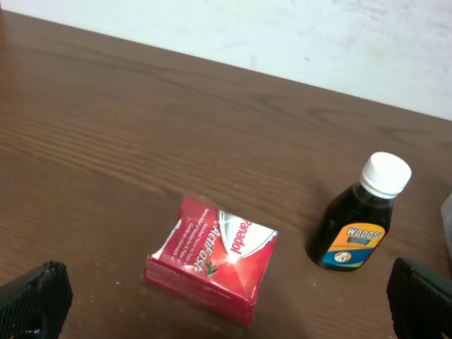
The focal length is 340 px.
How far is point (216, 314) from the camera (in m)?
0.249
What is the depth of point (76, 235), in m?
0.284
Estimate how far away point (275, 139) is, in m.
0.445
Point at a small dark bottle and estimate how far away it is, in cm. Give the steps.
Pixel: (354, 229)
Opposite edges: (337, 197), (387, 230)
Apparent size = sqrt((387 - 337)^2 + (230 - 197)^2) = 60 px
True size: about 4.6 cm
Depth = focal length * true size / apparent size = 340 * 4.6 / 60 = 26.1 cm
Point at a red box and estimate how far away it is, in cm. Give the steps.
Pixel: (208, 264)
Opposite edges: (165, 241), (261, 278)
Apparent size = sqrt((261 - 165)^2 + (278 - 241)^2) = 103 px
True size: about 7.5 cm
Depth = focal length * true size / apparent size = 340 * 7.5 / 103 = 24.8 cm
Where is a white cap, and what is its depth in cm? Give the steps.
Pixel: (386, 172)
Opposite edges: (364, 165), (404, 185)
Apparent size = sqrt((404 - 364)^2 + (185 - 165)^2) = 45 px
True size: about 3.0 cm
Depth = focal length * true size / apparent size = 340 * 3.0 / 45 = 22.7 cm
